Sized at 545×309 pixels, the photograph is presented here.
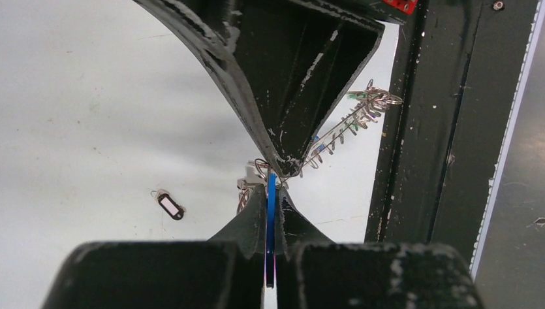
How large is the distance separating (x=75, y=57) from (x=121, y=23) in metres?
0.092

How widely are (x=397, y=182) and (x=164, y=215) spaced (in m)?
0.350

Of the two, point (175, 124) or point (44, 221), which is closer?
point (175, 124)

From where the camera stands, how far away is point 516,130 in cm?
34.2

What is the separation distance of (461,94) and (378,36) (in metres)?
0.307

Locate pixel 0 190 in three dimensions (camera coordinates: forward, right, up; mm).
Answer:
(487, -469, -62)

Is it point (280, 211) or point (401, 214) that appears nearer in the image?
point (280, 211)

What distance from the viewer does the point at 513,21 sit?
323mm

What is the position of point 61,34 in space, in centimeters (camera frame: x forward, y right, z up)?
(42.1, -31.7, 17.9)

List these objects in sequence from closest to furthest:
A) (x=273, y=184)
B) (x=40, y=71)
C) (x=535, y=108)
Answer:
(x=273, y=184) < (x=535, y=108) < (x=40, y=71)

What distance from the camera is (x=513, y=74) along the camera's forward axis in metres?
0.332

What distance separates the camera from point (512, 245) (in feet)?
1.198

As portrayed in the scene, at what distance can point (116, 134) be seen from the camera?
1.424 feet

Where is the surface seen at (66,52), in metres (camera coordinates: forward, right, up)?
(0.425, -0.312, 0.154)

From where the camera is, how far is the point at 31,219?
48.7 centimetres

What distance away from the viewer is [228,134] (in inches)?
15.99

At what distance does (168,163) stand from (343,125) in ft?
0.865

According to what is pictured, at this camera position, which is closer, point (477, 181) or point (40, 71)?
point (477, 181)

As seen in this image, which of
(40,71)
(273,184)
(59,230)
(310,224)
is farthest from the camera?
(59,230)

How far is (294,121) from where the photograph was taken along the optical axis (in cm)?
12.6

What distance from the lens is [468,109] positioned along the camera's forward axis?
0.346 meters

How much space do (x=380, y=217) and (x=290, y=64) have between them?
342 millimetres

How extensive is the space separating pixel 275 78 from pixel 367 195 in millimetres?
322
